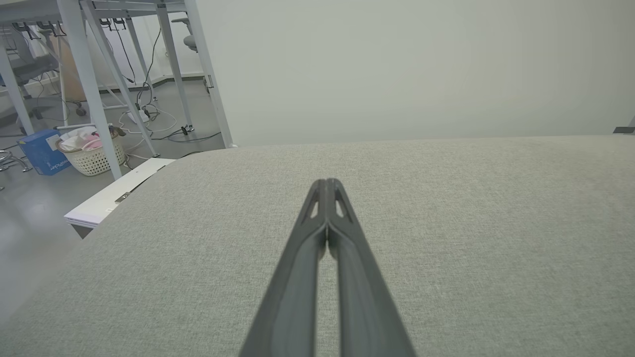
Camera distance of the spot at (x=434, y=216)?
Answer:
It's 0.282 metres away.
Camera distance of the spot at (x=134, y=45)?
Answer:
It's 2.102 metres away.
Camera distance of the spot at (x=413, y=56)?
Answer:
It's 0.592 metres away.
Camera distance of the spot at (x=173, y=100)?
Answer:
It's 2.263 metres away.
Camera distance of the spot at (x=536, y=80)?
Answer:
It's 0.593 metres away.
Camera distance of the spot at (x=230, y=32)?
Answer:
It's 0.601 metres away.
